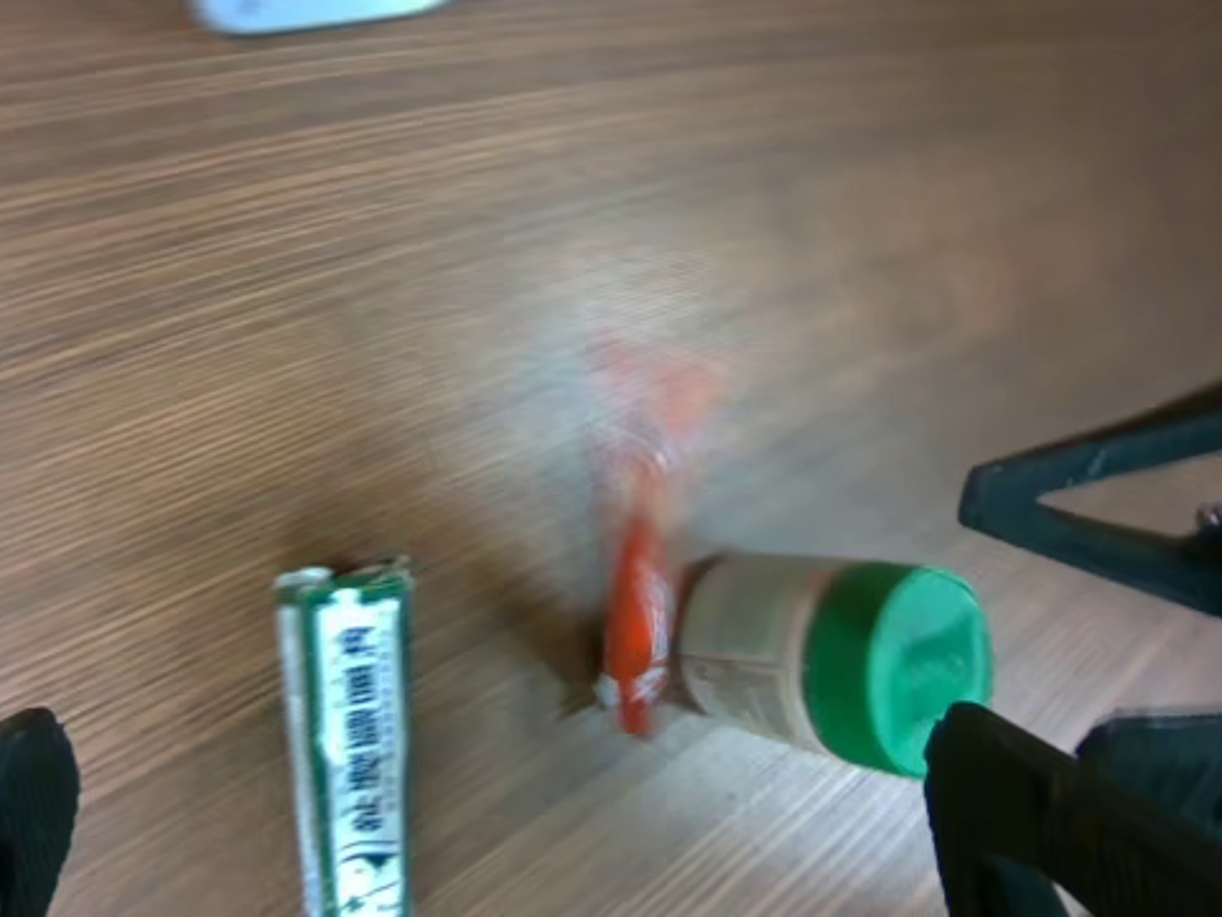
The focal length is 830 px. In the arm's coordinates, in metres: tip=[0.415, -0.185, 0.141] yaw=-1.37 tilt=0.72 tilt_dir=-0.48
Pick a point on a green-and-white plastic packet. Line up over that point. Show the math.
Green-and-white plastic packet: pixel (342, 612)
Where the gripper would land: (235, 616)
Offset right in the image ≈ 0.021 m
Offset up in the image ≈ 0.004 m
Image right, in the arm's axes = (cos(yaw), sin(yaw)) = (cos(-1.37), sin(-1.37)) = (0.199, -0.980)
Image up, in the arm's axes = (-sin(yaw), cos(yaw)) = (0.980, 0.199)
Move = offset right × image right + offset up × image up = 0.021 × (0.199, -0.980) + 0.004 × (0.980, 0.199) = (0.008, -0.020) m
Target = tip + move = (0.415, -0.185) + (0.008, -0.020) = (0.423, -0.205) m
Length of the move = √(0.008² + (-0.020)²) = 0.022 m
Lined up already (within 0.02 m)? 0.022 ≥ 0.02, so no
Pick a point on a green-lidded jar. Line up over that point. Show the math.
Green-lidded jar: pixel (836, 648)
Where the gripper would land: (235, 616)
Offset right in the image ≈ 0.164 m
Offset up in the image ≈ -0.010 m
Image right, in the arm's axes = (cos(yaw), sin(yaw)) = (cos(-1.37), sin(-1.37)) = (0.199, -0.980)
Image up, in the arm's axes = (-sin(yaw), cos(yaw)) = (0.980, 0.199)
Move = offset right × image right + offset up × image up = 0.164 × (0.199, -0.980) + (-0.010) × (0.980, 0.199) = (0.023, -0.163) m
Target = tip + move = (0.415, -0.185) + (0.023, -0.163) = (0.438, -0.348) m
Length of the move = √(0.023² + (-0.163)²) = 0.165 m
Lined up already (within 0.02 m)? 0.165 ≥ 0.02, so no
